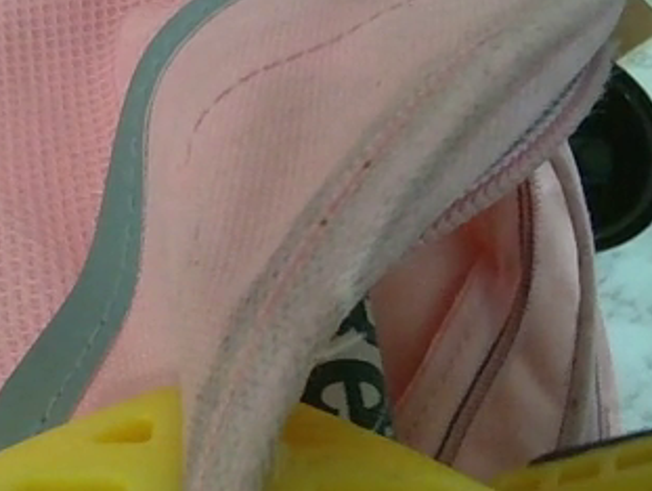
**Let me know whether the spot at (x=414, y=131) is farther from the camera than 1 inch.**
Yes

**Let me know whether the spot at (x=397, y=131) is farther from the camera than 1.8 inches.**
Yes

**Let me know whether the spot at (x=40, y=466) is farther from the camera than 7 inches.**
No

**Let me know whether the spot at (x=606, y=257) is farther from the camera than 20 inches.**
No

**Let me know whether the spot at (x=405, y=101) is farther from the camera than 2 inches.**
Yes

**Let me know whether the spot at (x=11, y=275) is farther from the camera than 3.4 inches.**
Yes

